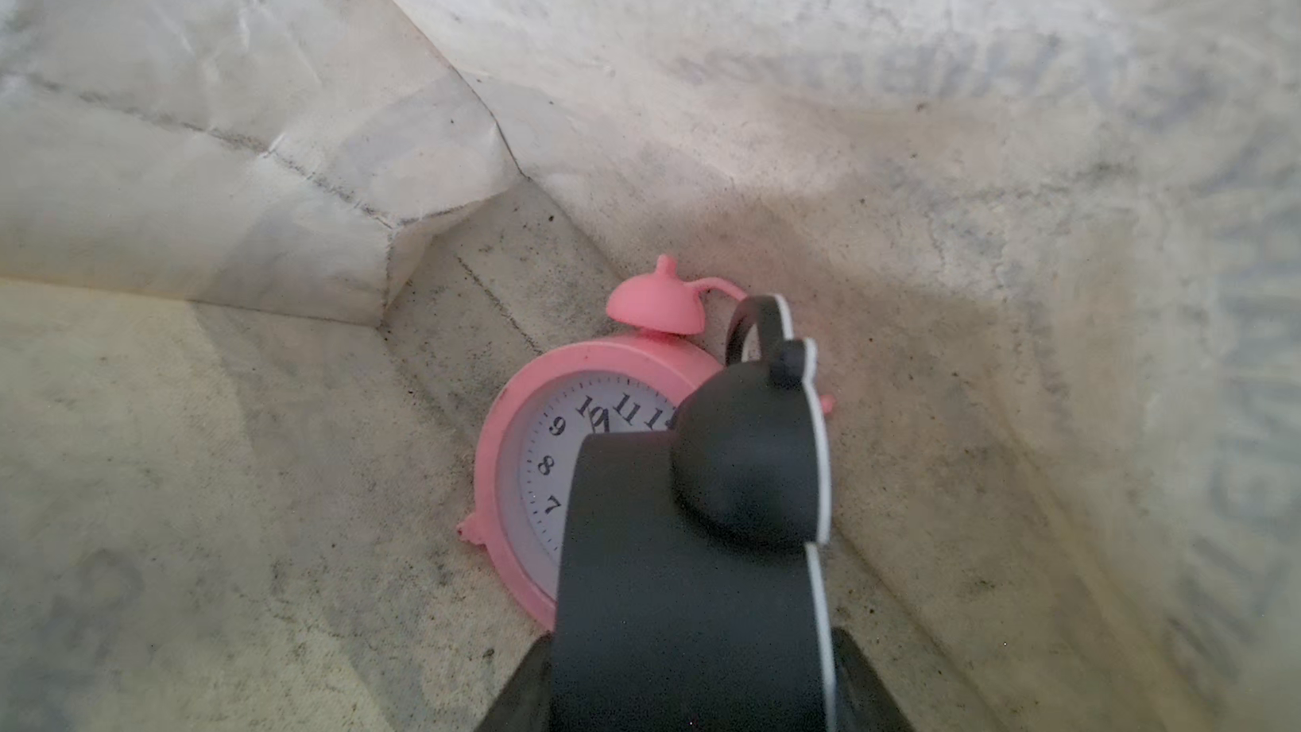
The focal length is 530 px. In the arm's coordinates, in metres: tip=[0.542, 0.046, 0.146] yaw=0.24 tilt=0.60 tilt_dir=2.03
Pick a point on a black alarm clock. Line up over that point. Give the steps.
Black alarm clock: at (686, 582)
Spot straight below the gripper: (692, 658)
Gap right in the image: about 0.001 m
Gap up in the image: about 0.017 m
Image right, in the arm's axes = (cos(yaw), sin(yaw)) = (cos(0.24), sin(0.24)) = (0.971, 0.238)
Image up, in the arm's axes = (-sin(yaw), cos(yaw)) = (-0.238, 0.971)
Move = gap right * image right + gap up * image up = 0.001 * (0.971, 0.238) + 0.017 * (-0.238, 0.971) = (-0.003, 0.017) m
New position = tip + move = (0.542, 0.046) + (-0.003, 0.017) = (0.539, 0.063) m
Length of the move = sqrt((-0.003)^2 + 0.017^2) = 0.017 m
Already lined up (within 0.02 m)? 0.017 < 0.02, so yes
